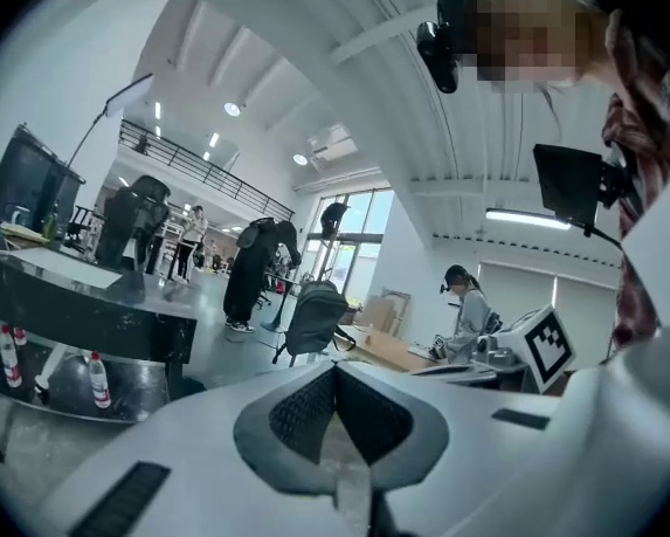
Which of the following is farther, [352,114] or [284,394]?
[352,114]

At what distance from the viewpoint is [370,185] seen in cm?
571.2

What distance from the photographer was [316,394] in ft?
0.269

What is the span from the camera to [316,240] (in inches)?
260.68

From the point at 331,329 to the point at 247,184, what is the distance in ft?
21.701

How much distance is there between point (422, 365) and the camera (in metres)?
1.006

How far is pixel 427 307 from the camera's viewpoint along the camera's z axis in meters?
3.512

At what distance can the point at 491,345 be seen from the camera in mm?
155

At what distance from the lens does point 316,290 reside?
91.3cm

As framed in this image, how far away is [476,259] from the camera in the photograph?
122.75 inches

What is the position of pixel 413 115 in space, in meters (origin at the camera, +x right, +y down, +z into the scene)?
(0.807, -1.585, 1.399)

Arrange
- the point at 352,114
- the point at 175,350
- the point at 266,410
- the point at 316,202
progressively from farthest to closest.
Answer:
1. the point at 316,202
2. the point at 352,114
3. the point at 175,350
4. the point at 266,410

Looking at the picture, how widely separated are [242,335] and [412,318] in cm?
334.2

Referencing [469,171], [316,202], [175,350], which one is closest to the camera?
[175,350]

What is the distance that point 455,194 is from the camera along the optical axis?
2.019 metres

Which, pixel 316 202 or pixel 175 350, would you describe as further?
pixel 316 202

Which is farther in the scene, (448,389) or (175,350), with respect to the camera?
(175,350)

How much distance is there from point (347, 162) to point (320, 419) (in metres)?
6.750

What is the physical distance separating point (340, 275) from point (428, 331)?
124.10 inches

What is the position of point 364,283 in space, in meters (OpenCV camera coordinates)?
(0.844, 0.439, 5.024)

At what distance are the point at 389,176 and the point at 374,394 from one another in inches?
99.31

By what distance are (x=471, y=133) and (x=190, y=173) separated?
22.993ft

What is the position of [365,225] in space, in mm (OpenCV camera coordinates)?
(982, -1403, 5568)
